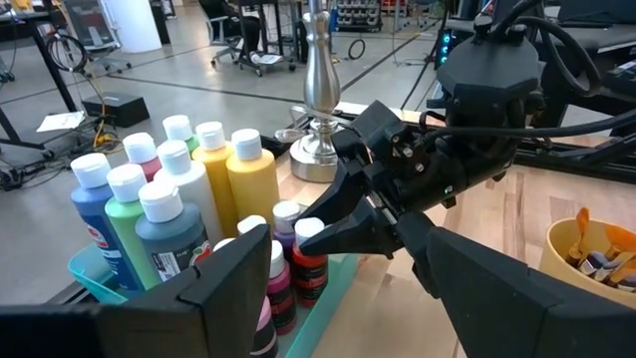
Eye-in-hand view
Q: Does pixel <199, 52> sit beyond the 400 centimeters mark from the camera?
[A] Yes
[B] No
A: [A] Yes
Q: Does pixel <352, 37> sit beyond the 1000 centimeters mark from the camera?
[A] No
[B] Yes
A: [A] No
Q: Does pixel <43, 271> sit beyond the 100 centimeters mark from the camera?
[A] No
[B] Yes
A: [B] Yes
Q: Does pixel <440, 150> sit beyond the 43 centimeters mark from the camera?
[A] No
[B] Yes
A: [A] No
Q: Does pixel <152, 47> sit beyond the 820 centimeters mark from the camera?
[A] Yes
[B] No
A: [B] No
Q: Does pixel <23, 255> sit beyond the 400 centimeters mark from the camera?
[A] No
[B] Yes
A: [A] No
